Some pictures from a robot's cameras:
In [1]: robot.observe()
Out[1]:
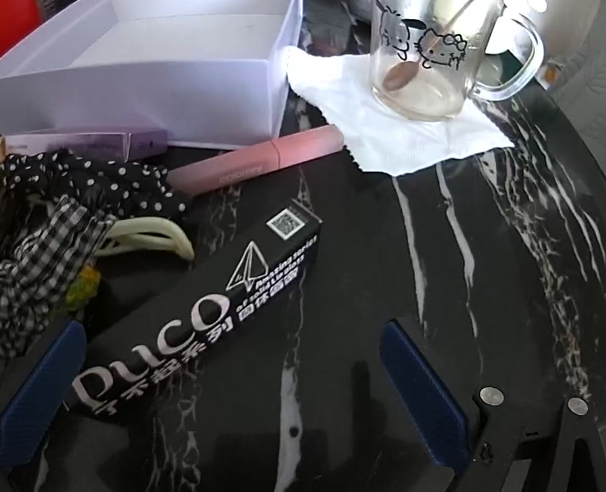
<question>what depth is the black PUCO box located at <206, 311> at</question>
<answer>Somewhere near 0.117 m.</answer>
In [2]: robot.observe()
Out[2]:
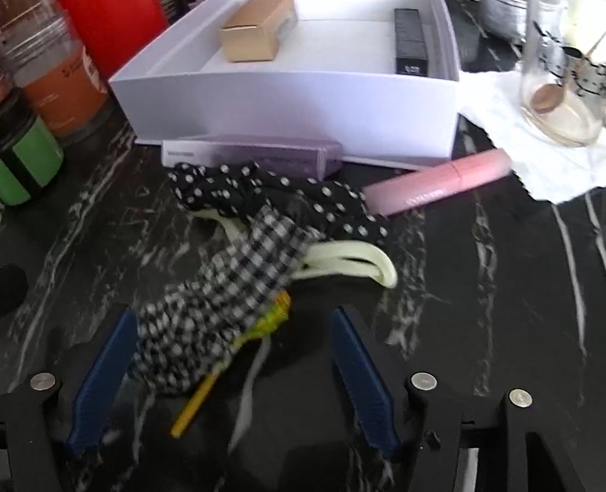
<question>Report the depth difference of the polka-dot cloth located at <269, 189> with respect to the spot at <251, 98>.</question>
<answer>Looks like -0.041 m.</answer>
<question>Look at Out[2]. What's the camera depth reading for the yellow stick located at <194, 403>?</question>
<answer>About 0.131 m.</answer>
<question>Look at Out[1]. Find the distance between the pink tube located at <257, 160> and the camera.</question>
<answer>Looks like 0.180 m.</answer>
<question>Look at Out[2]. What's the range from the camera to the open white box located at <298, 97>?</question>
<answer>I'd estimate 0.178 m.</answer>
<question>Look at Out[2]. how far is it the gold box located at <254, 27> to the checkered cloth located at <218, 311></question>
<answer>About 0.248 m.</answer>
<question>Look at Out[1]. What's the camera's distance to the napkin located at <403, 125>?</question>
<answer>Roughly 0.217 m.</answer>
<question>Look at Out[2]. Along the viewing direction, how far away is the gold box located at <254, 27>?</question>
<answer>I'd say 0.257 m.</answer>
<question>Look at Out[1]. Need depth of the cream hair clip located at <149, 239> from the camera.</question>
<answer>Estimated at 0.145 m.</answer>
